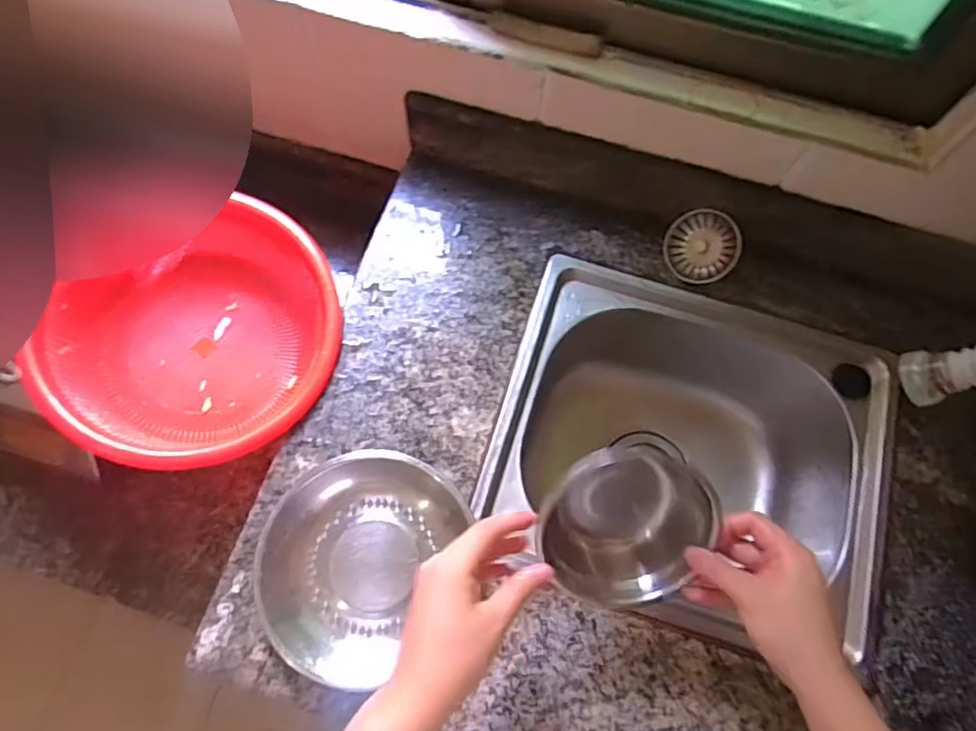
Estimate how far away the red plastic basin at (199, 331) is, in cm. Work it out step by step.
Endpoints: (35, 409), (327, 259)
Physical size ≈ 33.8 cm
Apparent size = √((327 − 35)² + (409 − 259)²) = 328 px
Focal length ≈ 600 px
Distance = focal length × physical size ÷ apparent size = 600 × 33.8 ÷ 328 = 61.8 cm
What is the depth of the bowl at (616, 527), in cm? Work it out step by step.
Endpoints: (536, 527), (720, 527)
Physical size ≈ 14.1 cm
Apparent size = 720 − 536 = 184 px
Distance = focal length × physical size ÷ apparent size = 600 × 14.1 ÷ 184 = 46.0 cm
